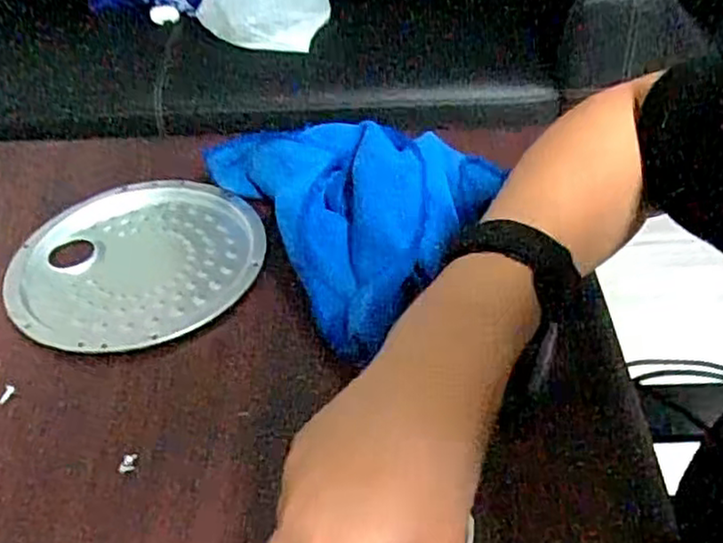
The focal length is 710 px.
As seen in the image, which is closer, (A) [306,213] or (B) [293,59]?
(A) [306,213]

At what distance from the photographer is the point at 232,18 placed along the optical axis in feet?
5.66

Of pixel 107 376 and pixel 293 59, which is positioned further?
pixel 293 59

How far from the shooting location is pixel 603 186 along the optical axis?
0.37m

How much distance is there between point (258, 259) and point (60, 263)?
0.495 ft

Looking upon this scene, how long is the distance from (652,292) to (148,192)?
1.444 feet

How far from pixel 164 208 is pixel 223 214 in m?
0.05

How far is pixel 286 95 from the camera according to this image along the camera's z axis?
6.230ft

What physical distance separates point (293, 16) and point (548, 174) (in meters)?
1.53

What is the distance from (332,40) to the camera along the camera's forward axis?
166.2cm

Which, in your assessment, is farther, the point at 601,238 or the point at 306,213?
the point at 306,213

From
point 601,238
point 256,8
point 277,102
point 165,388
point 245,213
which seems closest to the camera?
point 601,238

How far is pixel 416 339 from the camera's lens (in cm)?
30.6

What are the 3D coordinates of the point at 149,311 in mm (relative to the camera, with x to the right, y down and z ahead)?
(-150, 28, 513)

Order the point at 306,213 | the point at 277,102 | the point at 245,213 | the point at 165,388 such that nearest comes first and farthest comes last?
the point at 165,388 → the point at 306,213 → the point at 245,213 → the point at 277,102

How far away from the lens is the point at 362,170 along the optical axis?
0.51 metres

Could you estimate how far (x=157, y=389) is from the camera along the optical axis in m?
0.45

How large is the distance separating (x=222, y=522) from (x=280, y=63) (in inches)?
61.06

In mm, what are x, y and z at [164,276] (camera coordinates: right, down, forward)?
(-146, 4, 537)

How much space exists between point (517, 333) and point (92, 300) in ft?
1.13

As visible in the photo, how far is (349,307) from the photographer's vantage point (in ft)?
1.46

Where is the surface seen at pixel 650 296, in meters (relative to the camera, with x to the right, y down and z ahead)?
(0.252, 0.022, 0.608)

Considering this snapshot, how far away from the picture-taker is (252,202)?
592 mm
